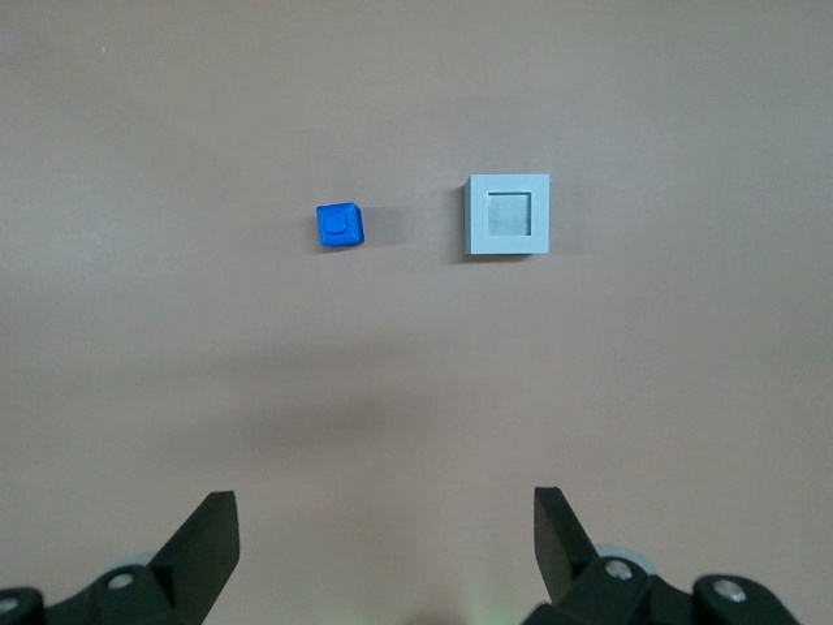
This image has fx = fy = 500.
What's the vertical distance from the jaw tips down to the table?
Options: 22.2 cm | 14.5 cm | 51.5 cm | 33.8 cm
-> 51.5 cm
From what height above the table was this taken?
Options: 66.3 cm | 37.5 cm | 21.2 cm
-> 66.3 cm
